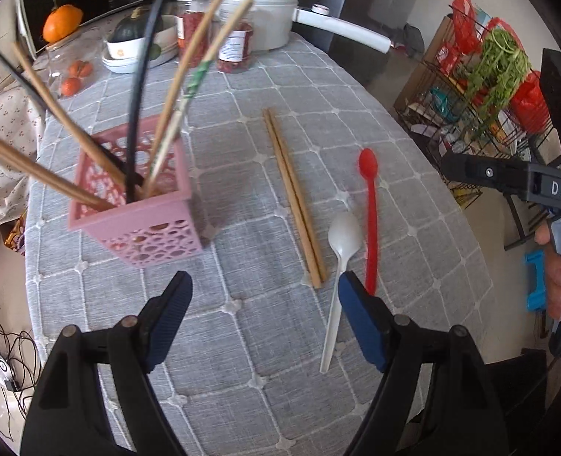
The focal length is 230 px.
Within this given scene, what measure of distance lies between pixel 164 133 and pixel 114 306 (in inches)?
6.04

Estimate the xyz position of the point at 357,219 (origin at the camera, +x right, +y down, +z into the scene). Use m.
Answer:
(0.082, -0.009, 0.234)

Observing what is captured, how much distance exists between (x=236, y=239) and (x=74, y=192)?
141mm

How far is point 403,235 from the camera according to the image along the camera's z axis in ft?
0.774

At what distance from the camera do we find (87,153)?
101 millimetres

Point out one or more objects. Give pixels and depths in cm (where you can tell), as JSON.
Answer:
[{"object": "red plastic spoon", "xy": [370, 219], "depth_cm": 23.1}, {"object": "white plastic spoon", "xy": [339, 272]}, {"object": "pink perforated utensil holder", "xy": [137, 212], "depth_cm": 10.3}]

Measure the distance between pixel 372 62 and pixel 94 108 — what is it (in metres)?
1.067

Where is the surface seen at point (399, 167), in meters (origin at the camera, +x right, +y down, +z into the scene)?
(0.168, -0.082, 0.281)

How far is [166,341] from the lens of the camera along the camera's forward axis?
0.239ft

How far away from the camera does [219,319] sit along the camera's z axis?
6.75 inches

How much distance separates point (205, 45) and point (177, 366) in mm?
442

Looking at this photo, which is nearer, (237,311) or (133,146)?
(133,146)

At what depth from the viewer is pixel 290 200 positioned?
0.738 ft

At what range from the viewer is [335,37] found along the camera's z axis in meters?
0.430

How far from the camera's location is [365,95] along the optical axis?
34.6cm

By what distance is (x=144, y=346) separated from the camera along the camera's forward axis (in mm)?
59

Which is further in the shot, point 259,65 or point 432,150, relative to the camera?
point 432,150
